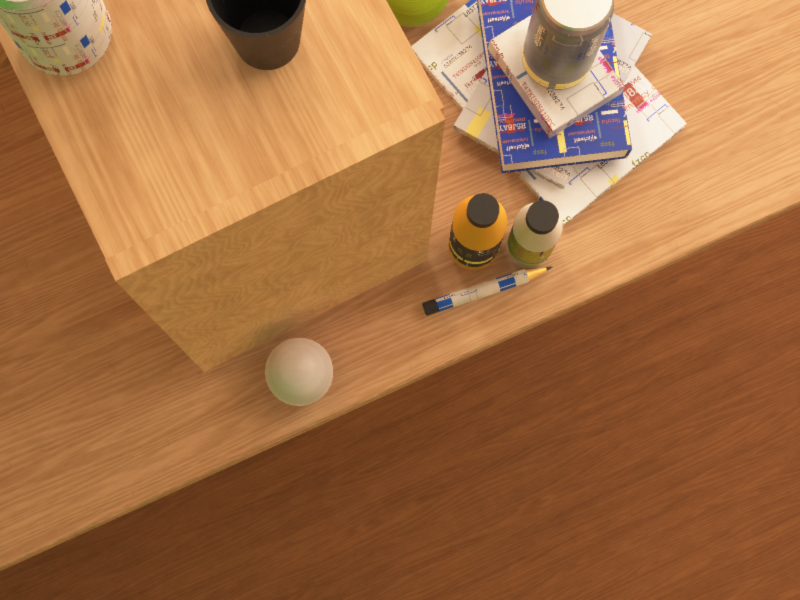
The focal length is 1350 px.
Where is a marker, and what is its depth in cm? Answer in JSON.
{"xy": [481, 290], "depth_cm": 136.4}
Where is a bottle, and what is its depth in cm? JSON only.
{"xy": [477, 231], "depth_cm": 126.3}
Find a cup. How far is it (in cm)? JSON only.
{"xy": [260, 20], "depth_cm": 94.9}
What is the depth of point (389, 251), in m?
1.255
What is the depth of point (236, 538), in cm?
206.1
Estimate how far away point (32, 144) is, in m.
1.403
